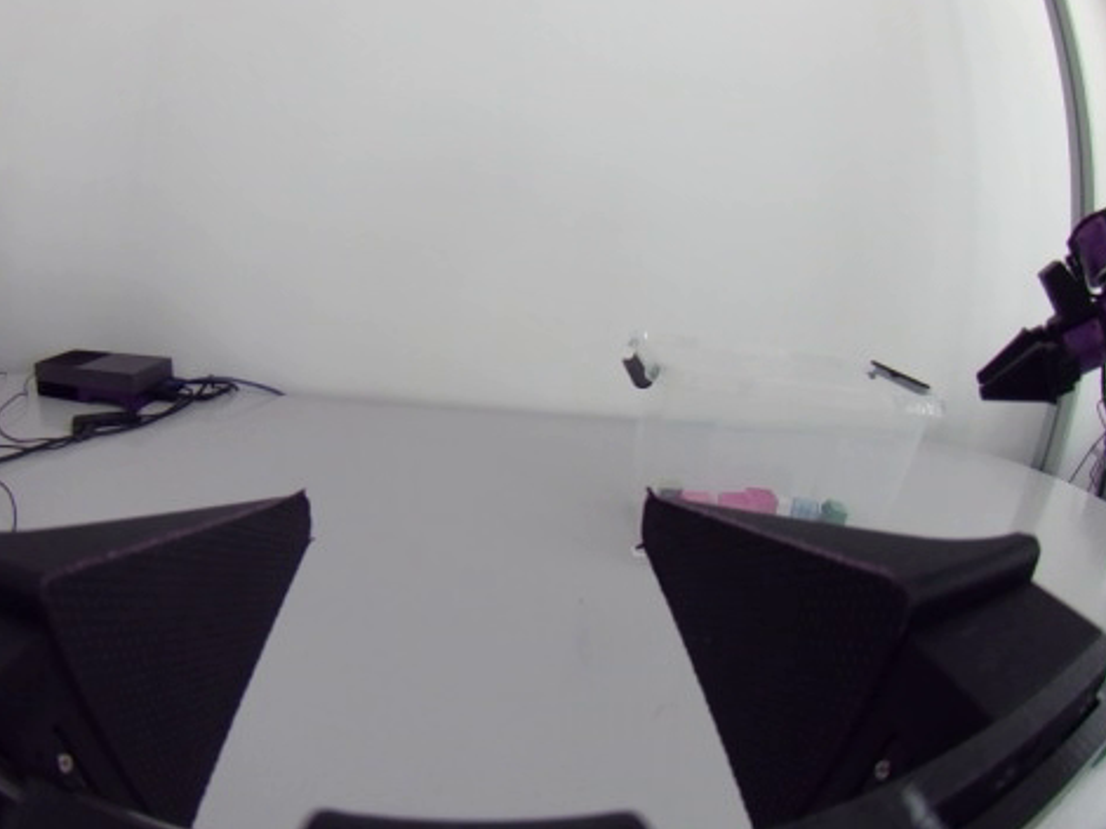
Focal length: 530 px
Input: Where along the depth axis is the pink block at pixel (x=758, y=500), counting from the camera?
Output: 383 mm from the camera.
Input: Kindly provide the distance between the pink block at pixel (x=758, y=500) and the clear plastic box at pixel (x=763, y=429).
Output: About 66 mm apart.
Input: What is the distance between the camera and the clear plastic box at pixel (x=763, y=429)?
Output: It's roughly 362 mm from the lens.
